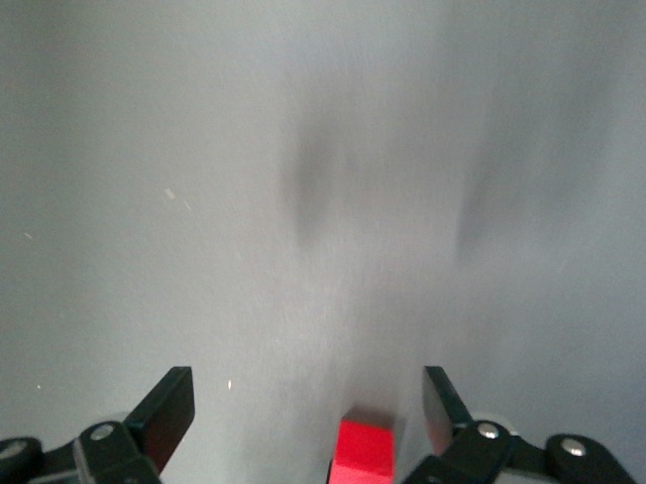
Out of the point at (92,265) and the point at (133,51), the one further from the camera is the point at (92,265).
The straight-line distance between the point at (282,67) and the point at (358,78) is forty-one millimetres.
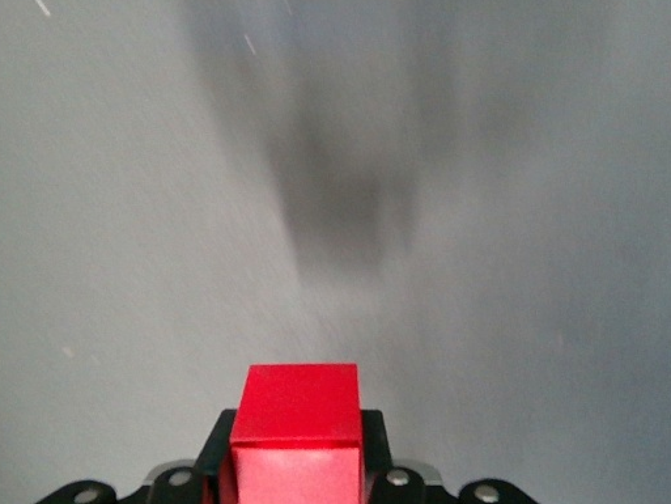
The straight-line distance between the point at (15,189) and the point at (279,204) is one hundred four millimetres.
